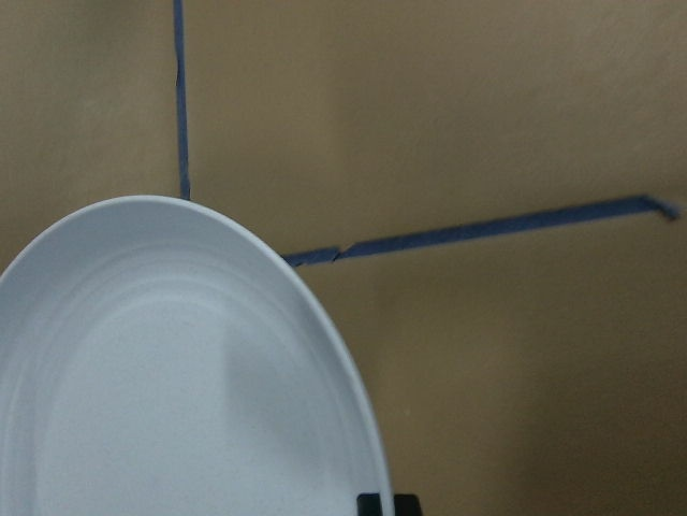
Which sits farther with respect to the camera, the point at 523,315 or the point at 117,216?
the point at 523,315

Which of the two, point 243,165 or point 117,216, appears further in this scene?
point 243,165

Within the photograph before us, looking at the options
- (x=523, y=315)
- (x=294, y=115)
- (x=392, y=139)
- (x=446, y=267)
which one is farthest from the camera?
(x=294, y=115)

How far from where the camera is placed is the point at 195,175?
0.393 m

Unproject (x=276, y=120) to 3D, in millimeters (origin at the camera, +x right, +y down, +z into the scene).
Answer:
(-51, -100, 367)

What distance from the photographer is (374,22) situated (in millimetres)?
344

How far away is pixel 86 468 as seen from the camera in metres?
0.208

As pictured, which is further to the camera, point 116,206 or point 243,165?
point 243,165

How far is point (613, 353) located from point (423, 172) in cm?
14.9

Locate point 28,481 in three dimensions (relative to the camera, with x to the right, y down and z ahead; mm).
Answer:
(-138, 98, 215)

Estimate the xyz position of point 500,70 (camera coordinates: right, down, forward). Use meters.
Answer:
(0.095, -0.113, 0.303)

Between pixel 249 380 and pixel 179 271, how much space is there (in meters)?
0.050

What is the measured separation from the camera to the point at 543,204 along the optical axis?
0.927 feet

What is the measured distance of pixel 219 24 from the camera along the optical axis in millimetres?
402

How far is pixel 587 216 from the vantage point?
27.3cm

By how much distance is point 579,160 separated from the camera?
0.912 feet

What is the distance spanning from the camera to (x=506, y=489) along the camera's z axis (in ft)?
0.897

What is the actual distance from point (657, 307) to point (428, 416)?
13.7cm

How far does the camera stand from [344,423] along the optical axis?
0.168 metres

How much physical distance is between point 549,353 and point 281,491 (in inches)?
6.65

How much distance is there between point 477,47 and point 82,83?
36.4cm

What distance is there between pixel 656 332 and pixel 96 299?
0.878ft

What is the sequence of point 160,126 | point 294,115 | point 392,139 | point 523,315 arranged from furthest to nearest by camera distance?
point 160,126
point 294,115
point 392,139
point 523,315
